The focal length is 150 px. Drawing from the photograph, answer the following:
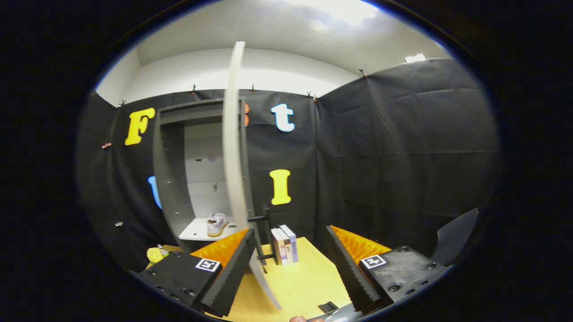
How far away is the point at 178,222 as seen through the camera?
1.460ft

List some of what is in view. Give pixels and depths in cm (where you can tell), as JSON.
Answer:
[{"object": "dark handle", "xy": [260, 218]}, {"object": "shoe cabinet", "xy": [172, 178], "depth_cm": 48.6}, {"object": "cabinet door", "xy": [233, 147]}, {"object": "tabletop", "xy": [304, 277]}]

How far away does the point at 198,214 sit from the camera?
2.205 ft

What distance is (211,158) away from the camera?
0.699 meters

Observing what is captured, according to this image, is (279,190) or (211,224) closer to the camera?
(211,224)

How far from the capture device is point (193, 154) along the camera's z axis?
0.664 meters

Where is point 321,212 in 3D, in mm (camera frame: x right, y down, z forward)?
(243, 398, 1059)

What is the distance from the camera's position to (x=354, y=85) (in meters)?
0.728

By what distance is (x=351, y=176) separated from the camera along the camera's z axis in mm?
834

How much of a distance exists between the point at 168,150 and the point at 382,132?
1005mm

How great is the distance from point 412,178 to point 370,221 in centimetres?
37.0

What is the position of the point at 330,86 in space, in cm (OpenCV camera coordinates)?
(40.5, -92.5, 121.4)

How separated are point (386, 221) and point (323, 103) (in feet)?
3.349

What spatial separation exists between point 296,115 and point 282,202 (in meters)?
0.762

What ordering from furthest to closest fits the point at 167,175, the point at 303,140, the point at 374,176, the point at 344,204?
the point at 303,140
the point at 344,204
the point at 374,176
the point at 167,175

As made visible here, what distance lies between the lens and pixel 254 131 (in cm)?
98.4

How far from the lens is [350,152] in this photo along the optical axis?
84.2cm

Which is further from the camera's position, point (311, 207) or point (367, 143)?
point (311, 207)
